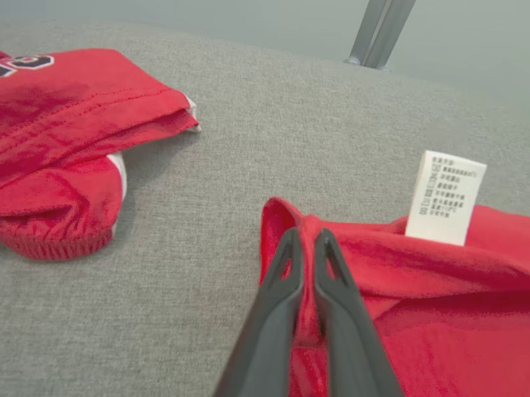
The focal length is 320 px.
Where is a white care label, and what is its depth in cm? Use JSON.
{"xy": [449, 178], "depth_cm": 11.8}
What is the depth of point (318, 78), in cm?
30.2
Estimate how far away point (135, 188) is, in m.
0.176
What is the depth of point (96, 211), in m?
0.136
